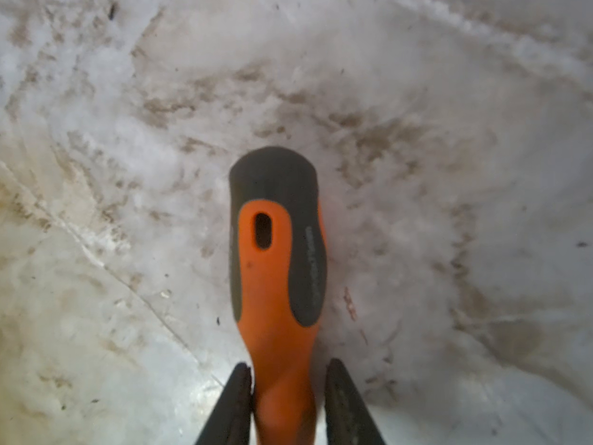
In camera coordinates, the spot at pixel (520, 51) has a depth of 7.6 cm.
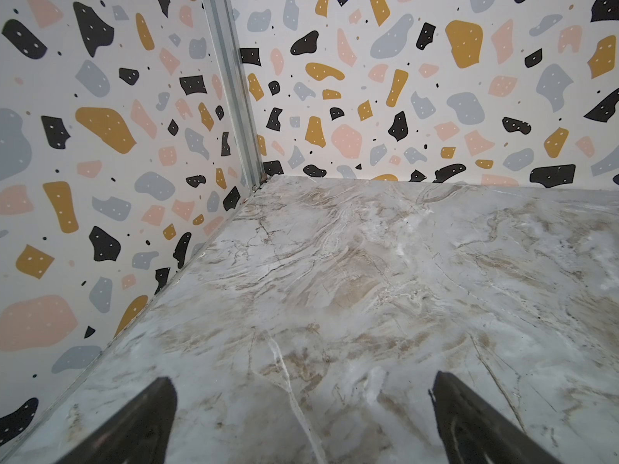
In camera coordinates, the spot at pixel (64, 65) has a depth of 25.3 cm.
